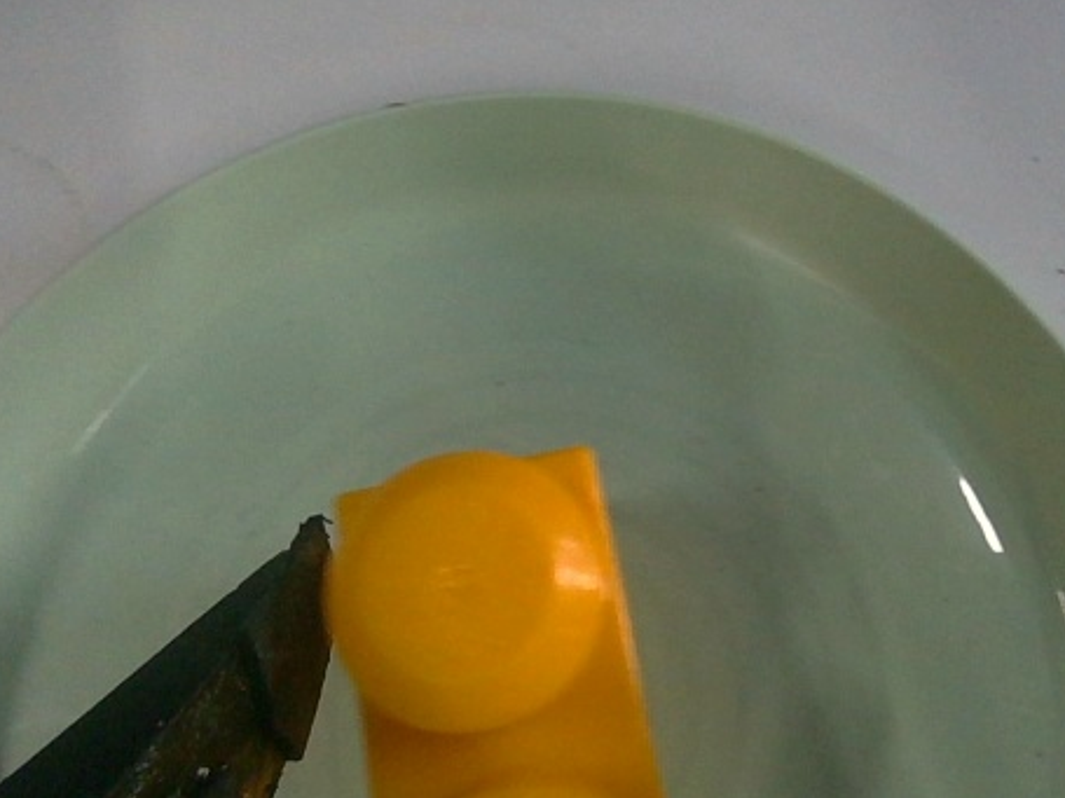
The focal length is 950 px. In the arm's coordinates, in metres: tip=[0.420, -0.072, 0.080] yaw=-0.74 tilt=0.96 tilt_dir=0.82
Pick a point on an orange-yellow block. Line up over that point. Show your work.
Orange-yellow block: at (473, 586)
Spot straight below the gripper: (691, 648)
Gap right in the picture ≈ -0.023 m
Gap up in the picture ≈ -0.003 m
Picture right, in the arm's axes = (cos(yaw), sin(yaw)) = (cos(-0.74), sin(-0.74)) = (0.738, -0.674)
Picture up, in the arm's axes = (-sin(yaw), cos(yaw)) = (0.674, 0.738)
Move = gap right × picture right + gap up × picture up = -0.023 × (0.738, -0.674) + (-0.003) × (0.674, 0.738) = (-0.019, 0.013) m
Goal = tip + move = (0.420, -0.072) + (-0.019, 0.013) = (0.401, -0.059) m
Length of the move = √((-0.019)² + 0.013²) = 0.023 m
Already lined up (within 0.02 m)? 0.023 ≥ 0.02, so no
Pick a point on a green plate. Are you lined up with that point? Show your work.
Green plate: at (874, 487)
Spot straight below the gripper: (691, 648)
Gap right in the picture ≈ 0.030 m
Gap up in the picture ≈ 0.023 m
Picture right, in the arm's axes = (cos(yaw), sin(yaw)) = (cos(-0.74), sin(-0.74)) = (0.738, -0.674)
Picture up, in the arm's axes = (-sin(yaw), cos(yaw)) = (0.674, 0.738)
Move = gap right × picture right + gap up × picture up = 0.030 × (0.738, -0.674) + 0.023 × (0.674, 0.738) = (0.038, -0.003) m
Goal = tip + move = (0.420, -0.072) + (0.038, -0.003) = (0.458, -0.075) m
Length of the move = √(0.038² + (-0.003)²) = 0.038 m
Lined up (within 0.02 m)? 0.038 ≥ 0.02, so no
